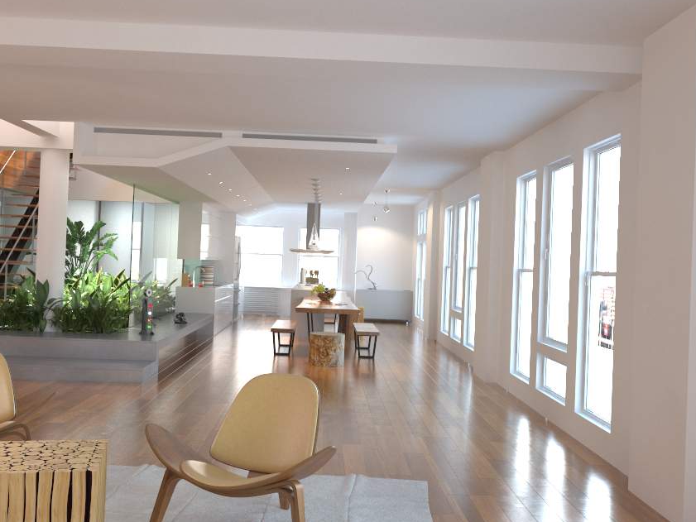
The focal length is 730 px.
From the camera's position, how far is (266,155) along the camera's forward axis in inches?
328

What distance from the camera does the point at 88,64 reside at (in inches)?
196

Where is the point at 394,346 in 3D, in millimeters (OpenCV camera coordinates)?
(756, 1390, 11990)

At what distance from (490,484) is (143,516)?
209 cm

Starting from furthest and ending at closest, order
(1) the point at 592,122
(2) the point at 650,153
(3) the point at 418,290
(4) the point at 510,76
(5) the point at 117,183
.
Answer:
(3) the point at 418,290 > (5) the point at 117,183 > (1) the point at 592,122 > (4) the point at 510,76 > (2) the point at 650,153

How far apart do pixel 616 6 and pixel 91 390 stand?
224 inches

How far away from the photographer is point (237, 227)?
50.6ft

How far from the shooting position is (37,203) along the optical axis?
398 inches

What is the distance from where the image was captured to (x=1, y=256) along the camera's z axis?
10.2 m

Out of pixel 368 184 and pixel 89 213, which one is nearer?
pixel 368 184

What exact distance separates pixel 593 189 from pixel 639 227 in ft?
4.74

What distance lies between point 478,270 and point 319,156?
250 centimetres

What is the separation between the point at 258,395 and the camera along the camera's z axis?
3853mm

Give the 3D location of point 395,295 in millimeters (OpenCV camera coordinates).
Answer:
(1079, 794, 16806)

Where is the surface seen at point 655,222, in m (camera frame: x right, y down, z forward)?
(1.80, -0.22, 4.32)

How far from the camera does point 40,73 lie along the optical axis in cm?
562

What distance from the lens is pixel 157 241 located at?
36.3 feet

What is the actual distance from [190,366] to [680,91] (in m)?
6.57

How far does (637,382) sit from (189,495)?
2735mm

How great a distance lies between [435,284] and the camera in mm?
13320

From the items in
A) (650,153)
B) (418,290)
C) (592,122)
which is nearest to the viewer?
(650,153)

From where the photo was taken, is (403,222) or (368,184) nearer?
(368,184)

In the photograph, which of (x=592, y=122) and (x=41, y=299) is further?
(x=41, y=299)
